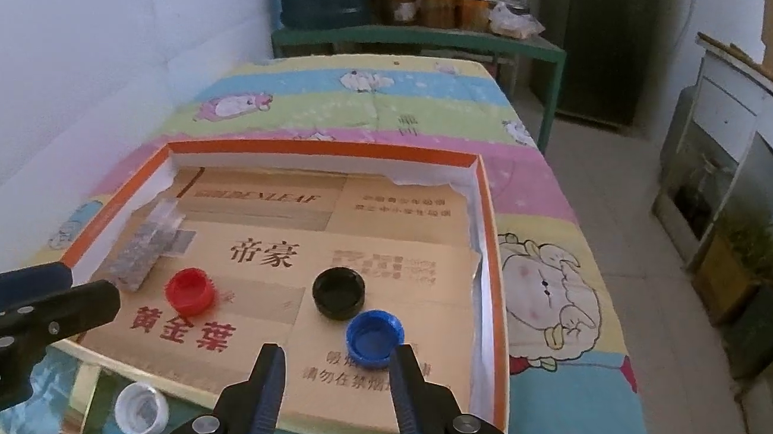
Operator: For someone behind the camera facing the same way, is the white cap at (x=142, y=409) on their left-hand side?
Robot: yes
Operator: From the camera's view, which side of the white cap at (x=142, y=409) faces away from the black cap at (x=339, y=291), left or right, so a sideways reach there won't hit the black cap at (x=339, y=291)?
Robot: left
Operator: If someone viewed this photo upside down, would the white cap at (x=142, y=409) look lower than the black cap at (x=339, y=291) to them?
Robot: no
